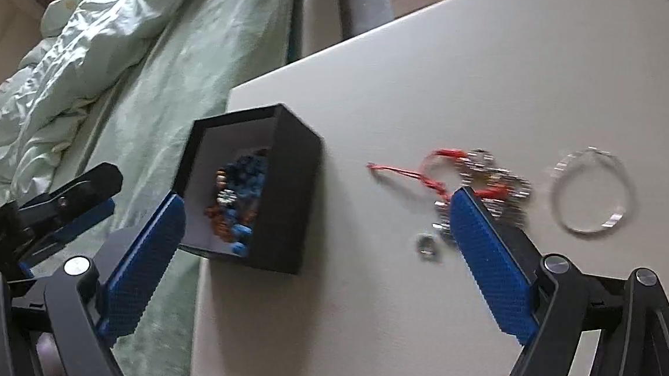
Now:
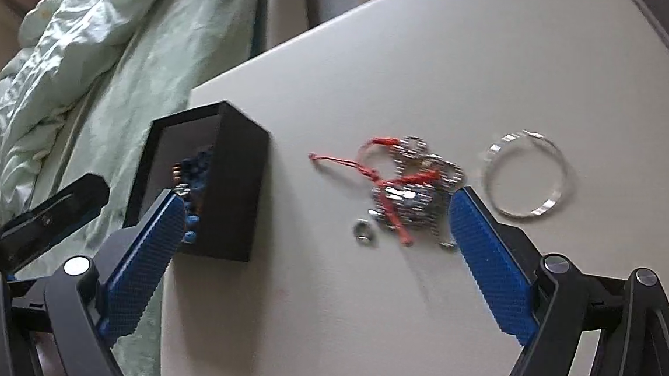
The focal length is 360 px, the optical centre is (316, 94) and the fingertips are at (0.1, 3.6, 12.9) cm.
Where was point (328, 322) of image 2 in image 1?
[384, 338]
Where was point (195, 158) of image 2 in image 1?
[240, 162]
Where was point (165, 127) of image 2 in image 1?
[207, 128]
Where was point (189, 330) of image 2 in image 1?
[227, 341]
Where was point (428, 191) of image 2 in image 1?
[497, 206]
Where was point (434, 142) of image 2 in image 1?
[500, 156]
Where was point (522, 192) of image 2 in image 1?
[586, 207]
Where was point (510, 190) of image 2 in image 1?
[575, 206]
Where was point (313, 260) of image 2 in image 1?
[371, 274]
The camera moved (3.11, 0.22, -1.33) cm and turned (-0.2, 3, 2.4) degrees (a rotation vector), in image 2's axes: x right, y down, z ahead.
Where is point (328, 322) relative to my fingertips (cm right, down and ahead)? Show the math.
Same point in image 1: (384, 338)
Lens distortion: too large to triangulate
Estimated depth ≈ 19.5 cm
Right of the camera ≈ 0.8 cm
Down from the camera ≈ 14.4 cm
Offset = (right, down, depth) - fingertips = (0.8, 14.4, 19.5) - (0.1, 3.6, 12.9) = (0.7, 10.8, 6.6) cm
Between the fingers? no
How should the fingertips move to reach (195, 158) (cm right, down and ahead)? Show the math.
Same point in image 1: (240, 162)
Lens distortion: too large to triangulate
Estimated depth ≈ 29.5 cm
Right of the camera ≈ -10.5 cm
Down from the camera ≈ 5.5 cm
Offset = (right, down, depth) - fingertips = (-10.5, 5.5, 29.5) - (0.1, 3.6, 12.9) = (-10.6, 1.9, 16.6) cm
Between the fingers? no
